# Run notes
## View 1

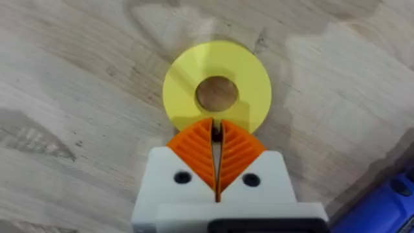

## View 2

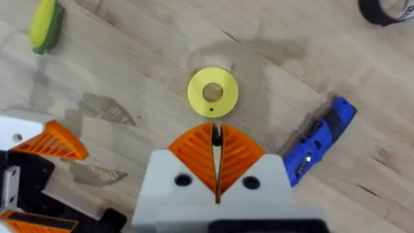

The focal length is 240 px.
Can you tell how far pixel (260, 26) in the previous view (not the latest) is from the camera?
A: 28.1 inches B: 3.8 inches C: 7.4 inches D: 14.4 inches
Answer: C
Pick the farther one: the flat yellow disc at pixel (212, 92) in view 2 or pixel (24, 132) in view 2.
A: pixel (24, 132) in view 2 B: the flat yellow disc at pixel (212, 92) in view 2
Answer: B
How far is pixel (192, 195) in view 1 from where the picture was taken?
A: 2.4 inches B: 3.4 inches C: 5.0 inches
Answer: C
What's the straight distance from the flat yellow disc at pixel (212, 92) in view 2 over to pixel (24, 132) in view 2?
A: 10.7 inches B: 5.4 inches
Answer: A
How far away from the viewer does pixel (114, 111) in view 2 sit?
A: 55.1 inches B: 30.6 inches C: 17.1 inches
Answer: C
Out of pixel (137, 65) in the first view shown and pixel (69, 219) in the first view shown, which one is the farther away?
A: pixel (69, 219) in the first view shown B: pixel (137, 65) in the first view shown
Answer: A
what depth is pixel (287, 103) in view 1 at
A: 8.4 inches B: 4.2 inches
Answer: A
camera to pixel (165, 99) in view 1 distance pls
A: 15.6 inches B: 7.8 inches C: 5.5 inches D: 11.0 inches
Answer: B
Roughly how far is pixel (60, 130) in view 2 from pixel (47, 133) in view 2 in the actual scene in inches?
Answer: 0.5 inches
